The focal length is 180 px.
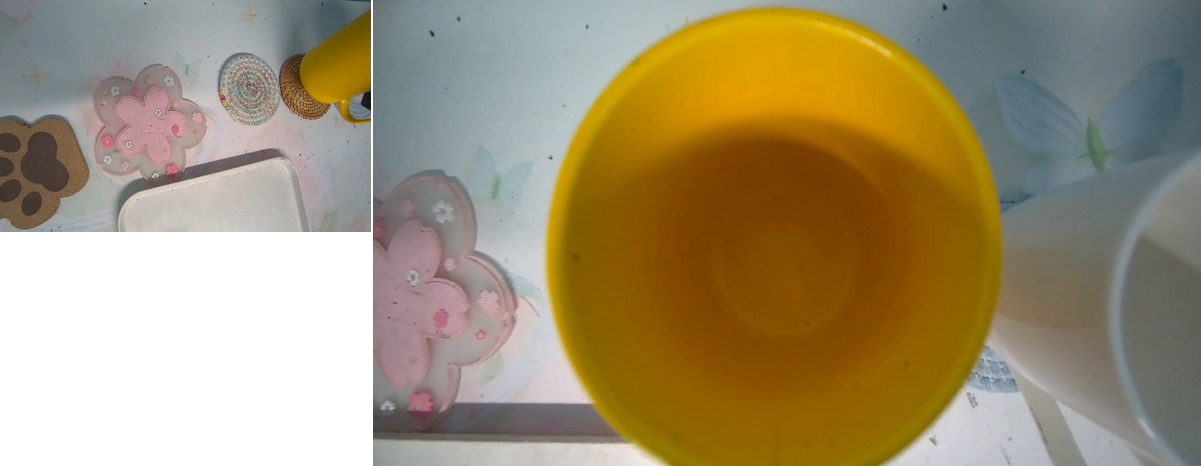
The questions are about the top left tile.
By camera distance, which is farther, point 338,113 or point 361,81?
point 338,113

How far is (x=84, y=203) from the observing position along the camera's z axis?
0.204 metres

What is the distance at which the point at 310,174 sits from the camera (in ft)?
0.997

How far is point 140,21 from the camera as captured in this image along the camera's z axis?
0.874 ft

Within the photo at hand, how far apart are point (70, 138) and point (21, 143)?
50mm

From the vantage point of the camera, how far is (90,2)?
25.1 centimetres

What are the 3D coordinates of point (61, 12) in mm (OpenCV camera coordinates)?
(-159, -123, 238)

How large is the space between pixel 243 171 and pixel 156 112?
0.153m

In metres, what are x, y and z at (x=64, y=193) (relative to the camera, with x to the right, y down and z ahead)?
(-0.143, 0.085, 0.198)

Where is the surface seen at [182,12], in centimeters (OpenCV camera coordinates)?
(-0.6, -14.2, 28.8)

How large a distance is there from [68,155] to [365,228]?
497 millimetres

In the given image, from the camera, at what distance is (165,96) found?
0.256 metres

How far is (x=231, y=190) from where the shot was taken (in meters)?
0.257

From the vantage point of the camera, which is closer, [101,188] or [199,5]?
[101,188]

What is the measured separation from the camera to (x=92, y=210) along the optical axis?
0.205 metres

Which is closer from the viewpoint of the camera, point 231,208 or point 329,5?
point 231,208

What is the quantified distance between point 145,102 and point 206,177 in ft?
0.415

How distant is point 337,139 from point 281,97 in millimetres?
130

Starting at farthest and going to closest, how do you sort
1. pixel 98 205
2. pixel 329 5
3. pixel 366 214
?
pixel 329 5 → pixel 366 214 → pixel 98 205

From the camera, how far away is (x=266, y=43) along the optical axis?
323 millimetres

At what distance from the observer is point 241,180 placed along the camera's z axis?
0.264 metres

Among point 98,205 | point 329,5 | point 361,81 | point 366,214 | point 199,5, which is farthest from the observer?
point 329,5
